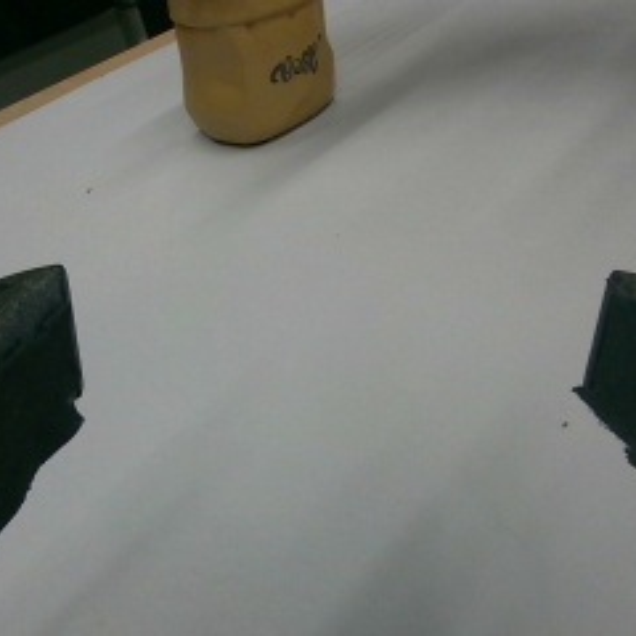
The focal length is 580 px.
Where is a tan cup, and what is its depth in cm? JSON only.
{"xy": [255, 46], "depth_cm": 27.1}
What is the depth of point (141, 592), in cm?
14.0
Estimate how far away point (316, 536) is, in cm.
14.3
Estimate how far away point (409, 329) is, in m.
0.190
